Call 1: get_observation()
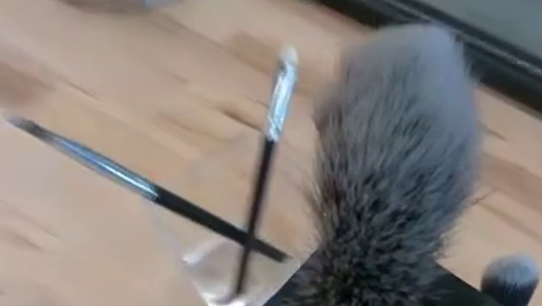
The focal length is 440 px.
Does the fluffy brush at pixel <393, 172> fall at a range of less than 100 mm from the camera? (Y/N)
Y
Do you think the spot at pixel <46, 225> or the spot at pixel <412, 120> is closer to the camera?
the spot at pixel <412, 120>
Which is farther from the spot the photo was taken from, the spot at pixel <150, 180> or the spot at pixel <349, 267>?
the spot at pixel <150, 180>
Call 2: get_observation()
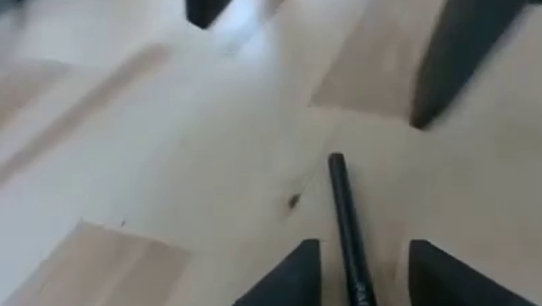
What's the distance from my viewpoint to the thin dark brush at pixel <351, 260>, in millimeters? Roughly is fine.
about 103 mm
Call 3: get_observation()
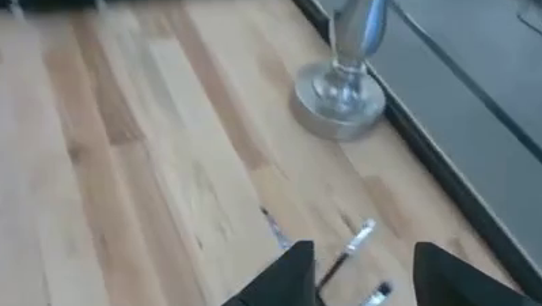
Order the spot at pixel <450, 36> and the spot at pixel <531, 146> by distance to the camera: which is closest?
the spot at pixel <531, 146>
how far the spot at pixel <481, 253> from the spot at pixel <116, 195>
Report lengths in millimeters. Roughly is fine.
about 407 mm
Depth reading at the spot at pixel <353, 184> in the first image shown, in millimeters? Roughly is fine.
about 67 mm
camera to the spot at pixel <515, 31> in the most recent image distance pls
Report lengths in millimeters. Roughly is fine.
about 2589 mm
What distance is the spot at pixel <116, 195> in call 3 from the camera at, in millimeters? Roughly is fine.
about 477 mm
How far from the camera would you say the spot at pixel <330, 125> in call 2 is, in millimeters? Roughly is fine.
about 138 mm
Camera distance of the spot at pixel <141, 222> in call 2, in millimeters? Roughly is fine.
about 121 mm
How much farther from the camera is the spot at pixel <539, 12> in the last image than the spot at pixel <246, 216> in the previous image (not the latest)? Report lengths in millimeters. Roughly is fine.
2669 mm
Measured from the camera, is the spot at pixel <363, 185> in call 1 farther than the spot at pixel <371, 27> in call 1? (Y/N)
N
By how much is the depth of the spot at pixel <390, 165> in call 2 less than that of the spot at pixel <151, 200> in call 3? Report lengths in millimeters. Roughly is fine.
351 mm
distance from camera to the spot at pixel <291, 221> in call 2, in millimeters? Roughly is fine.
about 117 mm
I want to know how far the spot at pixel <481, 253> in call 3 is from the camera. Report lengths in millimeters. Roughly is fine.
about 476 mm
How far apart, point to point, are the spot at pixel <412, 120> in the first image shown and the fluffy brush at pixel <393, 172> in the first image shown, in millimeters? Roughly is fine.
about 9 mm
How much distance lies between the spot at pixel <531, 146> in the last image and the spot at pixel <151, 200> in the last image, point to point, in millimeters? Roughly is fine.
about 2012 mm
